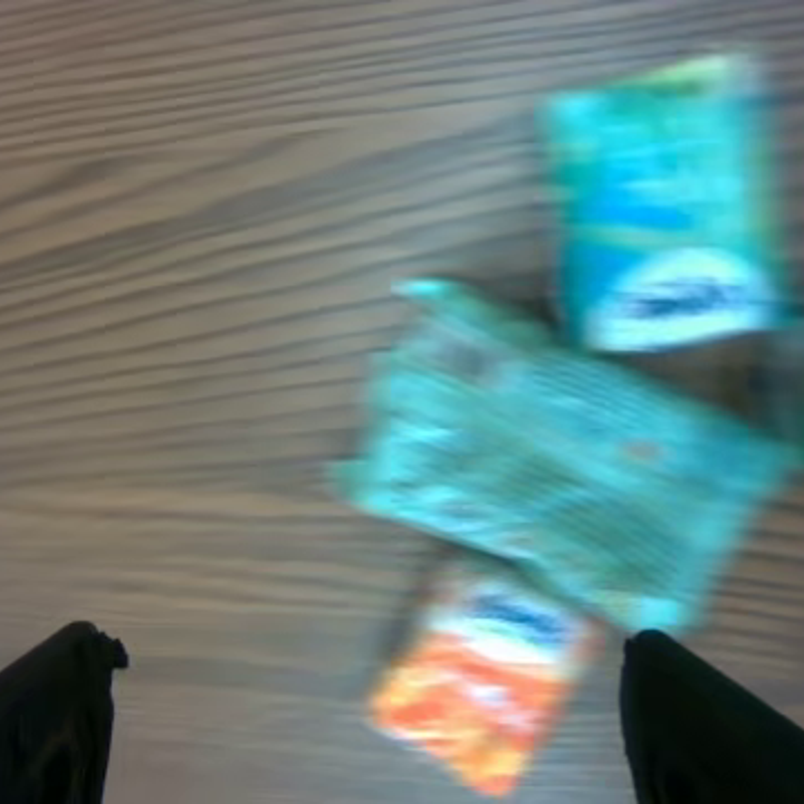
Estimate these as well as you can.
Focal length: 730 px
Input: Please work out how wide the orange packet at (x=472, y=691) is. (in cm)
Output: 5.1 centimetres
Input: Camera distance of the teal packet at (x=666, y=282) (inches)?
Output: 7.7 inches
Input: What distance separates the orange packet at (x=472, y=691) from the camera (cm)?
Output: 23.2 centimetres
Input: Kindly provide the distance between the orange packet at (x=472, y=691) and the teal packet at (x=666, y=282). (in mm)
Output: 139 millimetres
